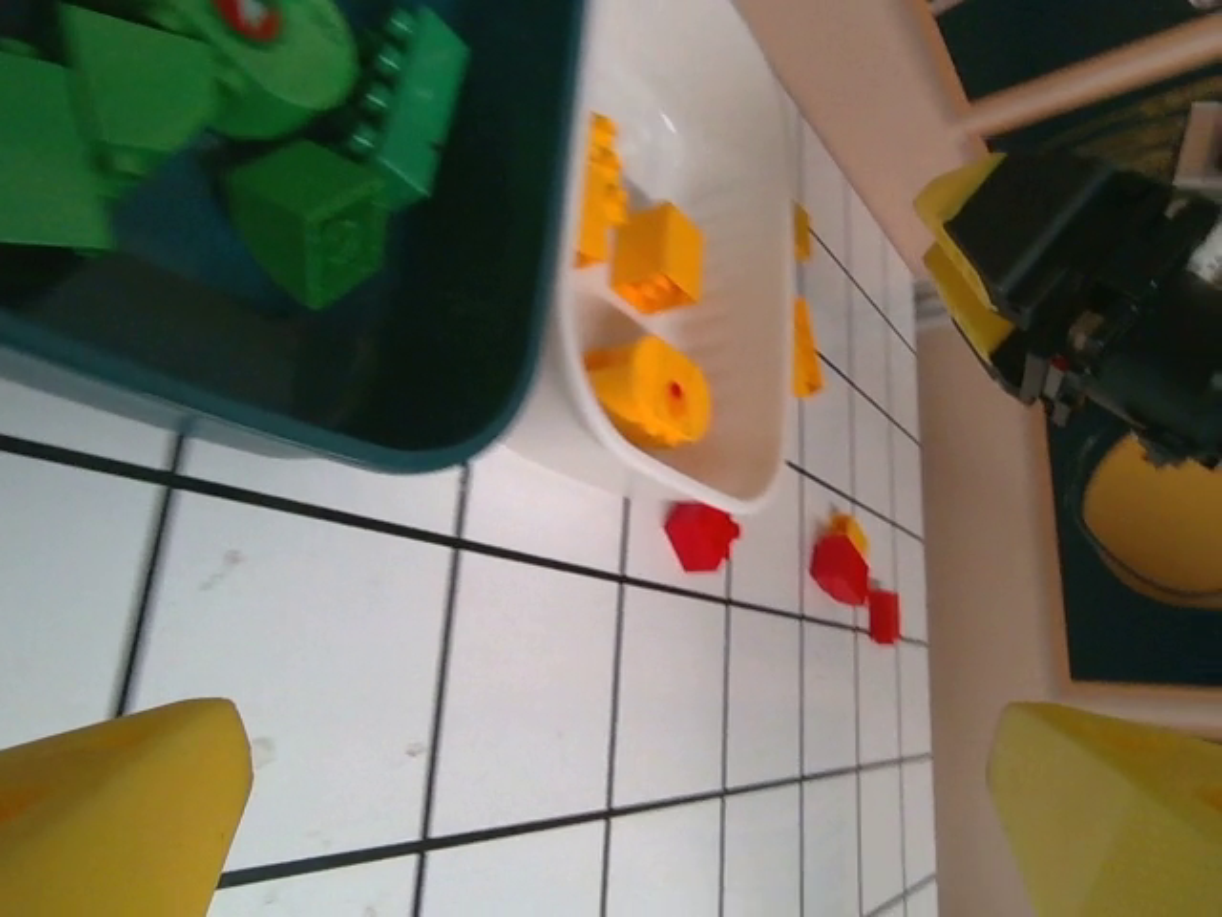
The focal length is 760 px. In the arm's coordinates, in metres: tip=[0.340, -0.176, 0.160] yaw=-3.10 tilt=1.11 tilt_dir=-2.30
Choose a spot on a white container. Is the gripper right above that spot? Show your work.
White container: at (676, 67)
Going straight down, the gripper lands at: (108, 689)
Error right in the picture ≈ 0.202 m
Error up in the picture ≈ 0.294 m
Picture right, in the arm's axes = (cos(yaw), sin(yaw)) = (cos(-3.10), sin(-3.10)) = (-0.999, -0.042)
Picture up, in the arm's axes = (-sin(yaw), cos(yaw)) = (0.042, -0.999)
Move = error right × picture right + error up × picture up = 0.202 × (-0.999, -0.042) + 0.294 × (0.042, -0.999) = (-0.189, -0.302) m
Target = tip + move = (0.340, -0.176) + (-0.189, -0.302) = (0.151, -0.478) m
Distance to move = √((-0.189)² + (-0.302)²) = 0.356 m
Lined up (within 0.02 m)? 0.356 ≥ 0.02, so no
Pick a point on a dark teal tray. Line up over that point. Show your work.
Dark teal tray: at (405, 377)
Going straight down, the gripper lands at: (108, 689)
Error right in the picture ≈ 0.065 m
Error up in the picture ≈ 0.092 m
Picture right, in the arm's axes = (cos(yaw), sin(yaw)) = (cos(-3.10), sin(-3.10)) = (-0.999, -0.042)
Picture up, in the arm's axes = (-sin(yaw), cos(yaw)) = (0.042, -0.999)
Move = error right × picture right + error up × picture up = 0.065 × (-0.999, -0.042) + 0.092 × (0.042, -0.999) = (-0.061, -0.095) m
Target = tip + move = (0.340, -0.176) + (-0.061, -0.095) = (0.279, -0.271) m
Distance to move = √((-0.061)² + (-0.095)²) = 0.113 m
Lined up to begin with (within 0.02 m)? 0.113 ≥ 0.02, so no
